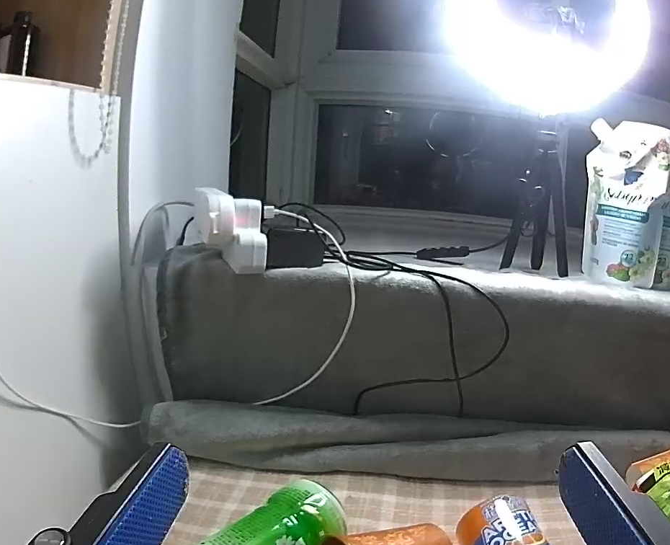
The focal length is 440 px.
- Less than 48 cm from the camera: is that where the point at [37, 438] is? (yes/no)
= yes
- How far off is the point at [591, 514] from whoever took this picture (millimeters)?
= 76
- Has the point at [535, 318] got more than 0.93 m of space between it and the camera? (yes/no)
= no
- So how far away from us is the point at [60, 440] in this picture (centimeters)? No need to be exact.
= 36
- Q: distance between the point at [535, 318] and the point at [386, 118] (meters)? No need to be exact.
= 0.88
